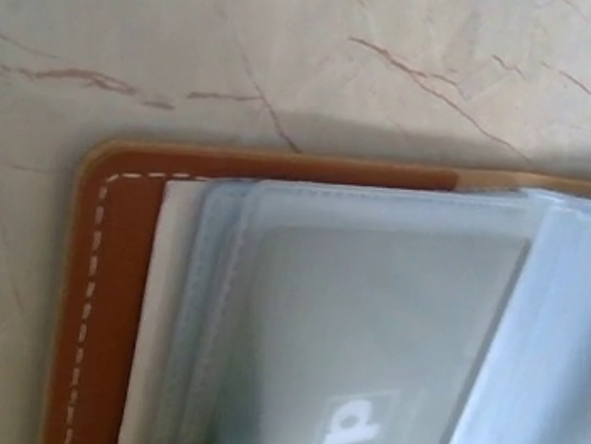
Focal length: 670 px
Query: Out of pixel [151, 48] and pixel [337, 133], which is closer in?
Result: Pixel [151, 48].
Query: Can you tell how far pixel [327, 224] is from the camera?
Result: 8.9 centimeters.
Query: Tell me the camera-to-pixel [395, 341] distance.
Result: 10.6 centimeters.
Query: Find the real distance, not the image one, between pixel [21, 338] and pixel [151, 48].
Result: 3.7 centimeters.
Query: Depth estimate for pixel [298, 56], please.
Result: 8.4 centimeters.
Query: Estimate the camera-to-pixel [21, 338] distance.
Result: 7.7 centimeters.
